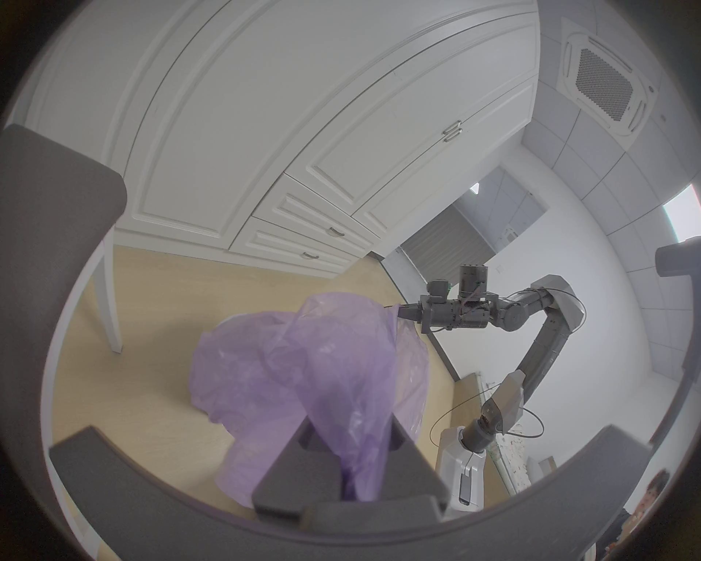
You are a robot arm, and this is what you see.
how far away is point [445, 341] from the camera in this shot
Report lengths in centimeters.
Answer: About 228.6 cm from the camera.
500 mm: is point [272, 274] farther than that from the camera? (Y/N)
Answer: Y
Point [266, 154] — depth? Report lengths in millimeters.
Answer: Somewhere near 430 mm.
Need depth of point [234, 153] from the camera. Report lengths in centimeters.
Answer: 38.0 cm or so.
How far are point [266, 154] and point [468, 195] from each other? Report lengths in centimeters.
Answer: That's roughly 593.9 cm.
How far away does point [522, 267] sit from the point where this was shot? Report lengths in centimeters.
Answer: Depth: 181.9 cm.
